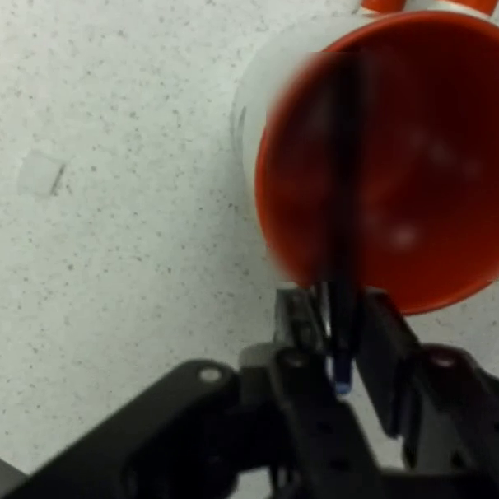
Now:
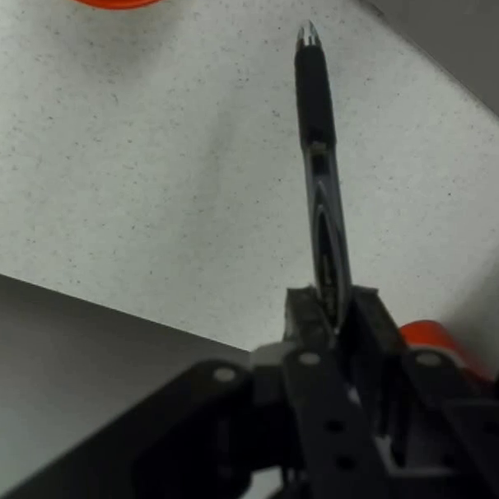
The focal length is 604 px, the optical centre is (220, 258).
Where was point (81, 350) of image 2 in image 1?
out of view
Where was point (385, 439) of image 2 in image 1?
on the gripper
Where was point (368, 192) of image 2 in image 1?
out of view
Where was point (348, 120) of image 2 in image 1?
out of view
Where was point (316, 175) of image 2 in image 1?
moved
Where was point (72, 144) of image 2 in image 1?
hidden
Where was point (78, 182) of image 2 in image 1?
hidden
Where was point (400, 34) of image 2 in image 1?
out of view
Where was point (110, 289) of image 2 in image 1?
out of view
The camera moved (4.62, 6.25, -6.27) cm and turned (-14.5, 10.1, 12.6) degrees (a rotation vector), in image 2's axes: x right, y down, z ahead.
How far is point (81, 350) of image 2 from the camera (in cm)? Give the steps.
In image 1: out of view, so can't triangulate
Estimated depth: about 46.6 cm
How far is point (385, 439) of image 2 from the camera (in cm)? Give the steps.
In image 1: it moves with the camera, so can't triangulate
Estimated depth: about 13.4 cm
